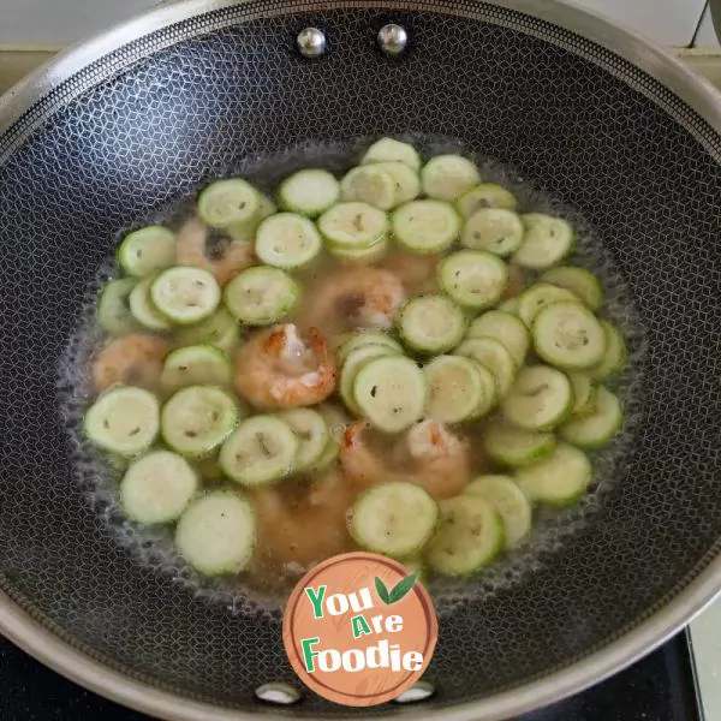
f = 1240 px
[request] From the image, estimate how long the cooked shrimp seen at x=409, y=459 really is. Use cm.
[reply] about 5 cm
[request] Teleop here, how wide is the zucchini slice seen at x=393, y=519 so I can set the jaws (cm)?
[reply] about 3 cm
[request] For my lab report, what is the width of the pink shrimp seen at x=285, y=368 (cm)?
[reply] about 4 cm
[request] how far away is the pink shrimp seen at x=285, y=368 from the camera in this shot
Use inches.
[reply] about 20 in
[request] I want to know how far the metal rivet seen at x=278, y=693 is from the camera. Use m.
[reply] about 0.42 m
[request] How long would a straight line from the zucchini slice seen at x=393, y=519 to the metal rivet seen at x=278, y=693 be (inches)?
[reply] about 3 in
